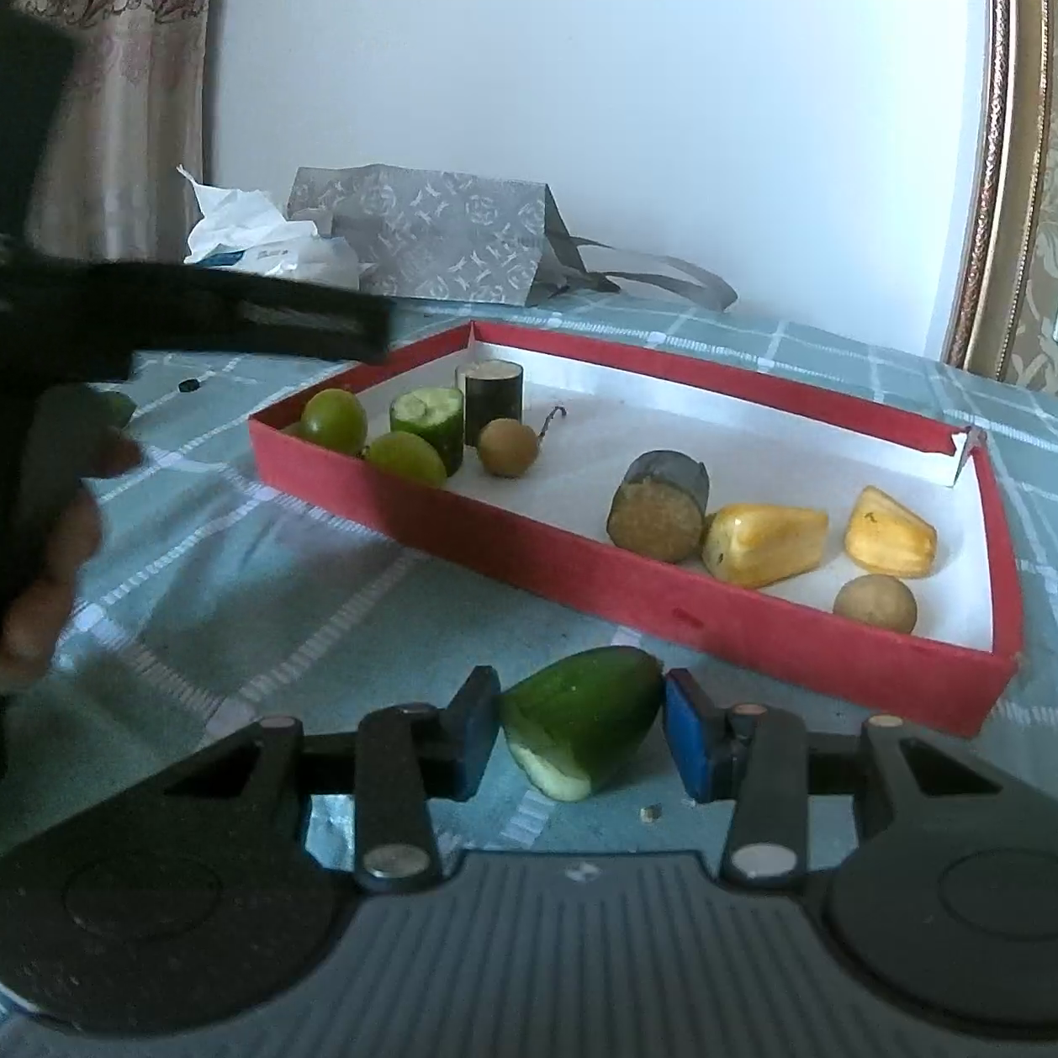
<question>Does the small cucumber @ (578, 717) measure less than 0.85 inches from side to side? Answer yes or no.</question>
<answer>No.</answer>
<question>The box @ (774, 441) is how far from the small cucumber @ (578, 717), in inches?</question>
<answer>About 9.9 inches.</answer>
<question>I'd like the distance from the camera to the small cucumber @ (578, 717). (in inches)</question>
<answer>About 4.8 inches.</answer>
